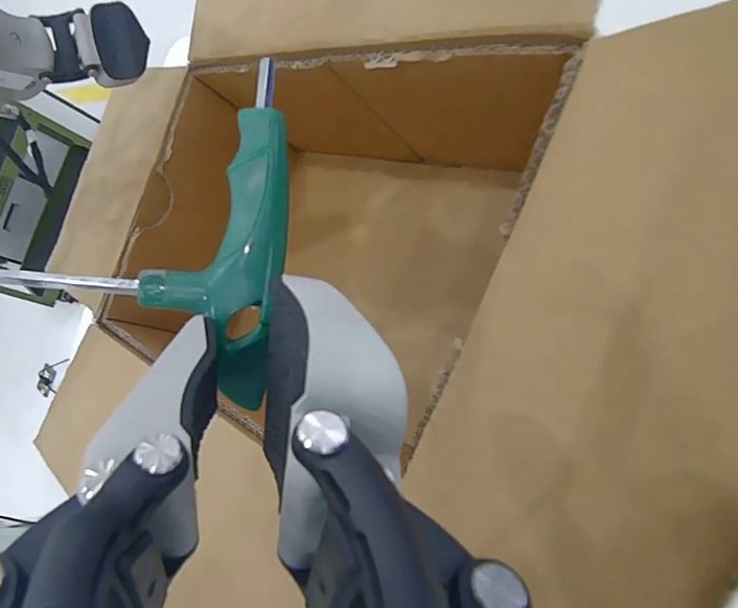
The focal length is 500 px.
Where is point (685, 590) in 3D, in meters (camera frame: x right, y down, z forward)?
(0.100, 0.090, 0.170)

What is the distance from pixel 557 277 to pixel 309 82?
0.23 meters

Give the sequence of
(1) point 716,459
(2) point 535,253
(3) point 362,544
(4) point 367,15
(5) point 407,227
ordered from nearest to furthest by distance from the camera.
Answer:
(3) point 362,544 → (1) point 716,459 → (2) point 535,253 → (4) point 367,15 → (5) point 407,227

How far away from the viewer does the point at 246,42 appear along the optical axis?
1.143ft

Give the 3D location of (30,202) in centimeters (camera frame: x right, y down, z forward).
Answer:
(-131.7, -41.0, 172.9)

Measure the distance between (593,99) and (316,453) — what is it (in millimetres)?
202

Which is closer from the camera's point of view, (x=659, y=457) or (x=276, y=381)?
(x=276, y=381)

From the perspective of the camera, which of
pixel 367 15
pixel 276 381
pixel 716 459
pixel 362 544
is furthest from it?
pixel 367 15

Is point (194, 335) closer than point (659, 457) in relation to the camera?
Yes

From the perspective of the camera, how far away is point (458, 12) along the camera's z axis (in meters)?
0.26

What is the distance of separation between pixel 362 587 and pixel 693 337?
15.9 centimetres

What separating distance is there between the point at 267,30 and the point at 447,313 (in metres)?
0.24

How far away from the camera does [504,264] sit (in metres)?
0.23

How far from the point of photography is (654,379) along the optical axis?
187 millimetres

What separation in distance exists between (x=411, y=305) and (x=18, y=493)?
202.6 cm

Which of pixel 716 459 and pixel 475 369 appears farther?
pixel 475 369

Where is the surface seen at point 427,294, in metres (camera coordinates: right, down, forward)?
(0.043, -0.008, 0.416)

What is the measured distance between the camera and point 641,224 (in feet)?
0.65

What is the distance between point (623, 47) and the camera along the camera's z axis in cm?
21.9

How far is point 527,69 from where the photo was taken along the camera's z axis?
0.26m

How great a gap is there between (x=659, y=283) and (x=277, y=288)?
0.14m

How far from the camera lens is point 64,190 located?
5.722ft

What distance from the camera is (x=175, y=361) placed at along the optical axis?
103mm
